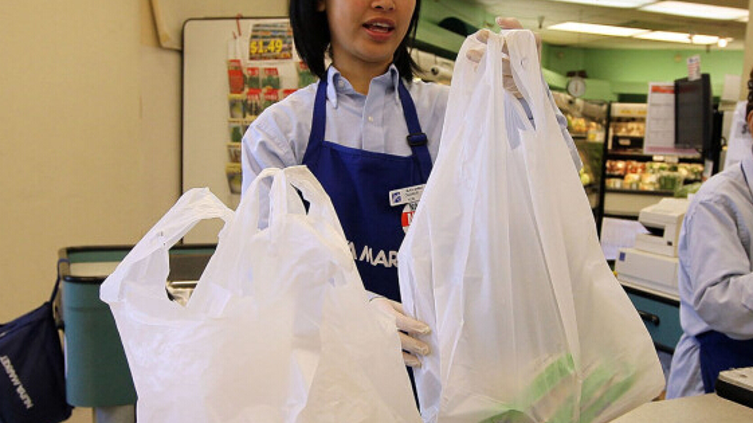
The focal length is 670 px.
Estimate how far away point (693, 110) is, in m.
3.107
